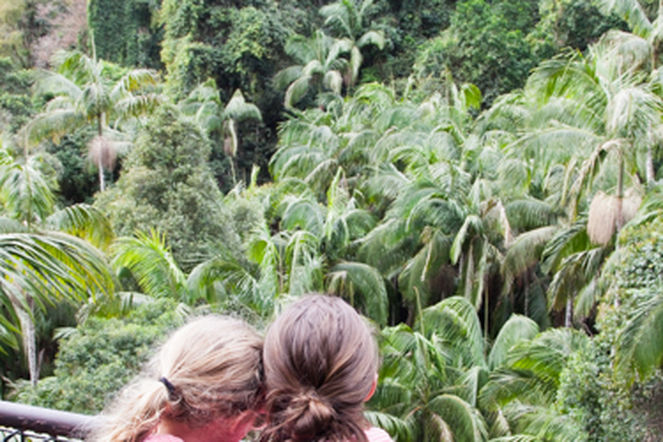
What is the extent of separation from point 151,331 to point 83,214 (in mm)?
3685

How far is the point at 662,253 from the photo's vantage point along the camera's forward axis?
9243 mm

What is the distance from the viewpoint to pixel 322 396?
122 cm

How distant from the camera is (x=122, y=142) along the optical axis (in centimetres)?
2255

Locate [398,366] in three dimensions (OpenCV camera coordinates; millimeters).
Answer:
(1036, 2254, 12165)

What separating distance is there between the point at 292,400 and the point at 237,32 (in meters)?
27.8

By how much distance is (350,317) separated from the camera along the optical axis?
4.18ft

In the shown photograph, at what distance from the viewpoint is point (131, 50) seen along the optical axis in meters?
32.9

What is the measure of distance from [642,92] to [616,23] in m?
15.5

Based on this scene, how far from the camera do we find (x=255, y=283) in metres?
13.2

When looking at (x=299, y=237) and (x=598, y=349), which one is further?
(x=299, y=237)

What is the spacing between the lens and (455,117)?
2357cm

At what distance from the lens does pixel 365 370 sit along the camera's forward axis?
1251 mm

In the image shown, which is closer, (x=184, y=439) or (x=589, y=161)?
(x=184, y=439)

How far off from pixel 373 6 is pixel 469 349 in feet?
70.0

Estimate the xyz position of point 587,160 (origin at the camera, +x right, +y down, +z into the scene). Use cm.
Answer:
(431, -101, 1352)

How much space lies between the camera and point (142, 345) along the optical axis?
10772 mm

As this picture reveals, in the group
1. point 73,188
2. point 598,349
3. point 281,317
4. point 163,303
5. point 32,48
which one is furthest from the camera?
point 32,48

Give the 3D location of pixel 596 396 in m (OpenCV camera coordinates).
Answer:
(3.26, 2.16, 9.68)

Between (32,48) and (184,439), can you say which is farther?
(32,48)

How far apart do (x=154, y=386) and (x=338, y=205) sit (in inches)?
714

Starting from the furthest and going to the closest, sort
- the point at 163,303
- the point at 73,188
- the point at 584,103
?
the point at 73,188 → the point at 584,103 → the point at 163,303

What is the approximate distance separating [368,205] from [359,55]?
10.2 m
